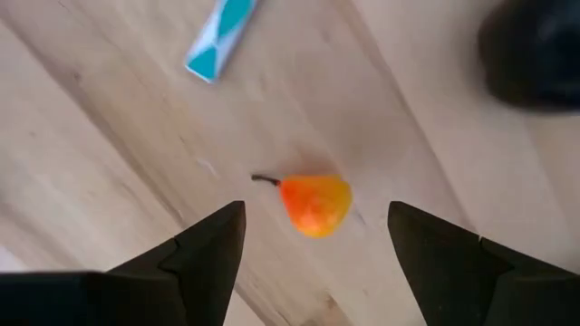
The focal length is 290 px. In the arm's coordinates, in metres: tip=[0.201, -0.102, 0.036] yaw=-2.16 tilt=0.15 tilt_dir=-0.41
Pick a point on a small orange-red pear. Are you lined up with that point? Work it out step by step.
Small orange-red pear: at (317, 195)
Going straight down, the gripper lands at: (316, 198)
Offset right in the picture ≈ 0.001 m
Offset up in the picture ≈ 0.001 m
Picture right, in the arm's axes = (cos(yaw), sin(yaw)) = (cos(-2.16), sin(-2.16)) = (-0.556, -0.831)
Picture up, in the arm's axes = (-sin(yaw), cos(yaw)) = (0.831, -0.556)
Move = offset right × picture right + offset up × picture up = 0.001 × (-0.556, -0.831) + 0.001 × (0.831, -0.556) = (0.000, -0.001) m
New position = tip + move = (0.201, -0.102) + (0.000, -0.001) = (0.201, -0.103) m
Distance to move = √(0.000² + (-0.001)²) = 0.001 m
Lined up (within 0.02 m)? 0.001 < 0.02, so yes
